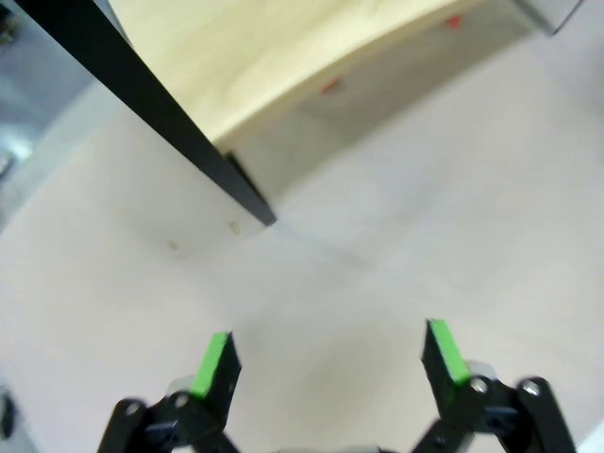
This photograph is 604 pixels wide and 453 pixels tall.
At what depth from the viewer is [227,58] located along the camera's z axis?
12.9cm

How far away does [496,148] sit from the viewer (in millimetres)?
278

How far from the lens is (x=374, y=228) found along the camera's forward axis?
10.96 inches

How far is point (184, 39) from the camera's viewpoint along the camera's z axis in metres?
0.133

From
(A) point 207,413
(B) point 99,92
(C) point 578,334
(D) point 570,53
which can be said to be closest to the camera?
(A) point 207,413

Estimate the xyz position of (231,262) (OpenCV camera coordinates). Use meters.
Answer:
(-0.064, 0.025, 0.283)

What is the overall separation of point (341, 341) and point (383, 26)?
22.7cm

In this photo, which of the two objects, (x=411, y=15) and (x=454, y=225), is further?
(x=454, y=225)

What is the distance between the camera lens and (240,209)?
0.289m

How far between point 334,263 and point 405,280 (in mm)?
60

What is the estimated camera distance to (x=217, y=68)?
12.9 centimetres

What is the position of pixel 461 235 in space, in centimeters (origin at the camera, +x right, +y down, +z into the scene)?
(13.2, 0.2, 27.2)

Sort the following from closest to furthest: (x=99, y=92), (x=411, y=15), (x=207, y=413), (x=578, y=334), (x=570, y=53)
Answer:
(x=207, y=413) → (x=411, y=15) → (x=578, y=334) → (x=570, y=53) → (x=99, y=92)

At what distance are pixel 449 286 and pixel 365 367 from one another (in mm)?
97

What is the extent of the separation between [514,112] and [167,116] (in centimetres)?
32.1

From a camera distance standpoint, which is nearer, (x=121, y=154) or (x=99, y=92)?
(x=121, y=154)

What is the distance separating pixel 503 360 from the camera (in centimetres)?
25.6

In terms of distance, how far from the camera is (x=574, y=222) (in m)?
0.264

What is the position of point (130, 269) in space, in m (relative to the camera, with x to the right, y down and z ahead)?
(-0.165, 0.034, 0.290)

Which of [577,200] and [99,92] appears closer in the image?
[577,200]

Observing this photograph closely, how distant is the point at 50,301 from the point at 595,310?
0.571 m

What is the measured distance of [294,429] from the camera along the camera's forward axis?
0.858 feet

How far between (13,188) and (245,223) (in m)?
1.907
